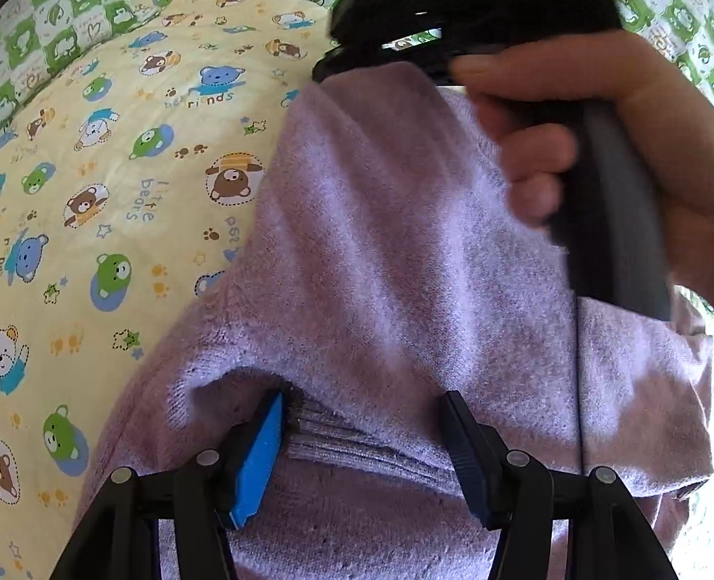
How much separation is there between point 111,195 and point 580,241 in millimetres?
200

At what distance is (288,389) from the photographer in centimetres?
10.6

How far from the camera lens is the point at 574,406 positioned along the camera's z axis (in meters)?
0.125

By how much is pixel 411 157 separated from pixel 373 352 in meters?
0.090

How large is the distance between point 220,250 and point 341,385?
0.249 ft

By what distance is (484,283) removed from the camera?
0.440 feet

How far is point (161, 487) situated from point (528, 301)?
0.162m

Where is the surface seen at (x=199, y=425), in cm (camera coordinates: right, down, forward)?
(-5.4, 4.5, 9.2)

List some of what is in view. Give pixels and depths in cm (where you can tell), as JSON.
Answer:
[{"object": "lilac knitted sweater", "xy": [396, 288], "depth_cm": 11.9}, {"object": "yellow bear-print blanket", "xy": [87, 185]}, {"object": "grey handle", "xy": [611, 216], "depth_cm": 5.9}]

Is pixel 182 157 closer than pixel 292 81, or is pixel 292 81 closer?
pixel 182 157

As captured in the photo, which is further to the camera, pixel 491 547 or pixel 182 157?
pixel 182 157

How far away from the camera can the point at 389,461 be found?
10.2 centimetres

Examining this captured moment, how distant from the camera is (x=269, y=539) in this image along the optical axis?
0.272ft

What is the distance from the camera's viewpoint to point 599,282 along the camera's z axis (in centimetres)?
6.5

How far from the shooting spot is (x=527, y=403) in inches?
4.71

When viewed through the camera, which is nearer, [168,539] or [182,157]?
[168,539]

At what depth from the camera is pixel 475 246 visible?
13.7 cm

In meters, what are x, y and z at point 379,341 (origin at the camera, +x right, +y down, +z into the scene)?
(0.008, 0.018, 0.109)
